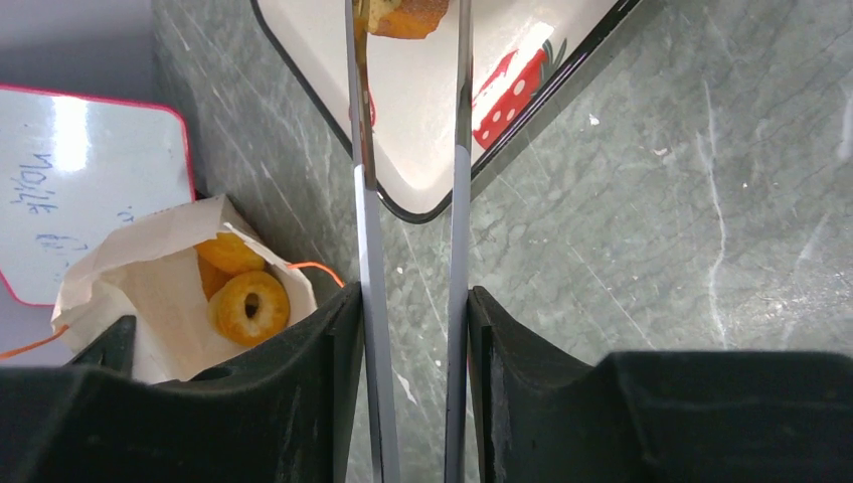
**Question:** Is the paper bag at pixel (134, 279) within 1 m of the gripper fingertips along a straight line?
A. Yes
B. No
**Answer:** A

**Question:** is the robot's gripper to the right of the strawberry tray at pixel (537, 35)?
A. Yes
B. No
**Answer:** B

**Question:** Using the thin metal rod at pixel (460, 216) as the baseline, is the paper bag at pixel (134, 279) farther from the camera or closer to it?
A. farther
B. closer
**Answer:** A

**Question:** Relative to the strawberry tray at pixel (537, 35), how far left/right, up/down and forward/back is the thin metal rod at pixel (460, 216), using the camera's directions?
A. right by 0.045 m / up by 0.097 m / back by 0.084 m
B. left by 0.045 m / up by 0.097 m / back by 0.084 m
C. left by 0.045 m / down by 0.097 m / back by 0.084 m
D. right by 0.045 m / down by 0.097 m / back by 0.084 m
**Answer:** C

